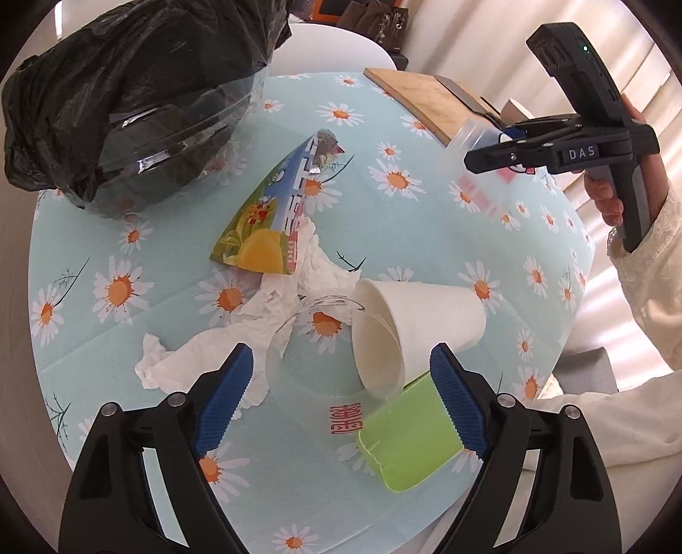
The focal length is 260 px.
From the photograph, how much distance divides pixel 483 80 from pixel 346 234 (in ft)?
3.20

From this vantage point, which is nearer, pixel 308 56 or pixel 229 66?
pixel 229 66

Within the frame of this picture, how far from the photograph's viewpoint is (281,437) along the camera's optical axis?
15.4cm

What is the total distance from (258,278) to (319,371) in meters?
0.08

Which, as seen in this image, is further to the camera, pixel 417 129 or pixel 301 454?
pixel 417 129

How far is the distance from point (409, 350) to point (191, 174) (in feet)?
0.68

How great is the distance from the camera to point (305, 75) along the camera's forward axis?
13.66 inches

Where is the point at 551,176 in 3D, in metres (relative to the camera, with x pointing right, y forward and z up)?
(0.546, 0.477, 0.260)

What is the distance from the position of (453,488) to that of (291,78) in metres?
0.57

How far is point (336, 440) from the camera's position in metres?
0.16

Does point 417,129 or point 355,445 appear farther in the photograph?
point 417,129

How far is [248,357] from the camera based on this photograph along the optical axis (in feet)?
0.35

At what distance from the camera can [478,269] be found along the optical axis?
25.9 cm

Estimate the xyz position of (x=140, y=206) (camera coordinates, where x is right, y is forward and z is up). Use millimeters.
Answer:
(-166, 166, 59)

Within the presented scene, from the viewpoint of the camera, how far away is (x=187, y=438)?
0.181ft

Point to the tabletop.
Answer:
(128, 354)

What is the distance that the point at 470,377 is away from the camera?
0.08m

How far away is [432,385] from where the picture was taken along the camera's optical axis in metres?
0.15

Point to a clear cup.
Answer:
[307,375]
